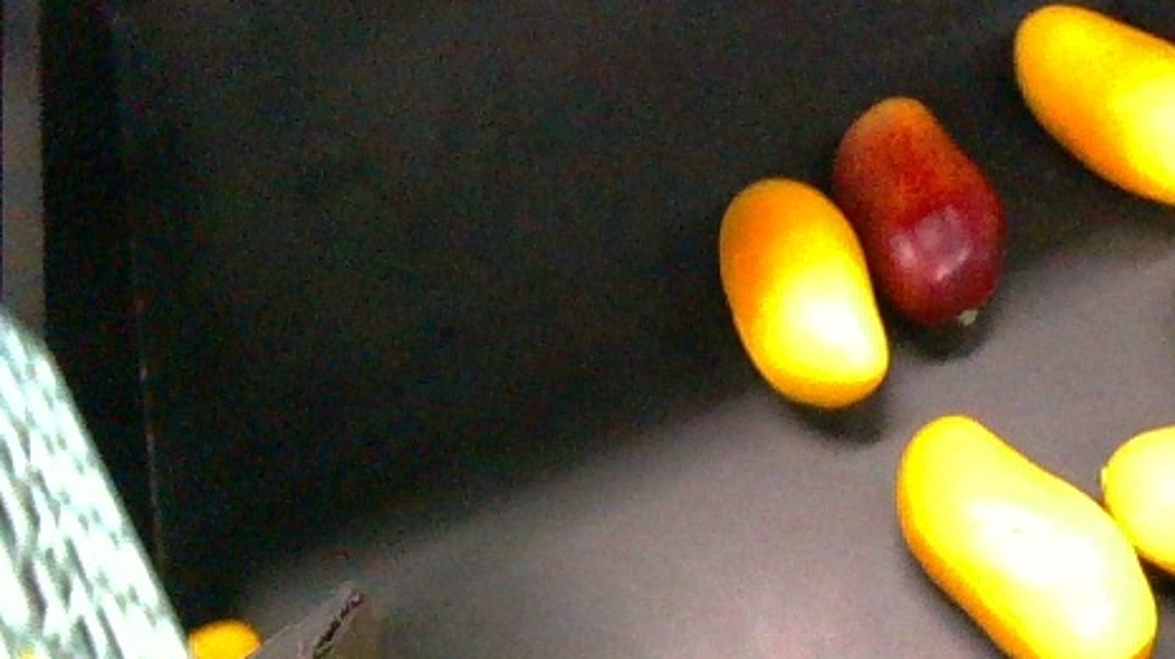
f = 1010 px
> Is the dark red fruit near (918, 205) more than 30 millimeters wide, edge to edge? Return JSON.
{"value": true}
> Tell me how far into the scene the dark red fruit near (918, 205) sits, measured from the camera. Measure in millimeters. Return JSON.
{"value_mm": 431}
